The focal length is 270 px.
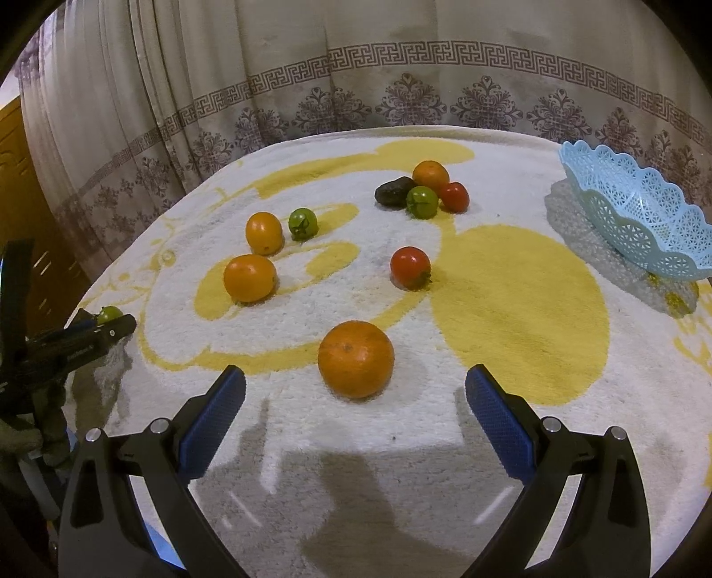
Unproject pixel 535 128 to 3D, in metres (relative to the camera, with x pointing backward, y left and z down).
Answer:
(-0.378, -0.357, -0.321)

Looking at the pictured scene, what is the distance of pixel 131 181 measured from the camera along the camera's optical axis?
695mm

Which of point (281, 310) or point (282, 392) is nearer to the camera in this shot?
point (282, 392)

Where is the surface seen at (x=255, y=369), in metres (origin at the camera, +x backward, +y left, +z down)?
(-0.157, 0.061, 0.048)

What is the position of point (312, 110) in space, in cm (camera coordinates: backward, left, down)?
(-49.4, 8.9, -39.1)

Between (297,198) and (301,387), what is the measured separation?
9.00 inches

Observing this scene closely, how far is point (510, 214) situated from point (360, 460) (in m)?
0.231

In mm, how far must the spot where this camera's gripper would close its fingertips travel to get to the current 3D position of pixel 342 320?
48

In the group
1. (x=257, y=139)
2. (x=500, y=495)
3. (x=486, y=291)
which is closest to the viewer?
(x=500, y=495)

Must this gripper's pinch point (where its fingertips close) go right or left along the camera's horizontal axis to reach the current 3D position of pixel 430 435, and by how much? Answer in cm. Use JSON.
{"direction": "right", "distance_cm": 3.5}

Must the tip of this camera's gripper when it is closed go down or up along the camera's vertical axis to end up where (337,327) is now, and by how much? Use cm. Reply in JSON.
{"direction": "up", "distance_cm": 1.9}

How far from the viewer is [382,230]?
23.2 centimetres

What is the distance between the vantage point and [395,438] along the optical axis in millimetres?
116

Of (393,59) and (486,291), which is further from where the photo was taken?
(393,59)

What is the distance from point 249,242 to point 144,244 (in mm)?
237

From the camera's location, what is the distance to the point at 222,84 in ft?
1.385

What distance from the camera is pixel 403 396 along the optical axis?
13.0cm

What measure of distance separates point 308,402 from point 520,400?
0.343ft

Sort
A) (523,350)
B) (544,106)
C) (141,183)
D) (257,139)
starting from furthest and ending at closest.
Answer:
(141,183) > (257,139) > (544,106) > (523,350)

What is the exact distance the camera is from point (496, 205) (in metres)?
0.229

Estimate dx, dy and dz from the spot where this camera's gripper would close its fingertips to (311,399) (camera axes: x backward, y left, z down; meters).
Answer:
(-0.009, 0.024, 0.022)

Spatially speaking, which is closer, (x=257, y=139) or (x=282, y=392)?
(x=282, y=392)

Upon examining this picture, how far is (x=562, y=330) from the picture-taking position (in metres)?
0.129

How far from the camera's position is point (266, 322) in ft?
0.599

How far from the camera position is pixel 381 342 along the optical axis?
0.415 feet

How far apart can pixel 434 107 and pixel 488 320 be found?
1.568 feet

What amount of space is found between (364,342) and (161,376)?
157 mm
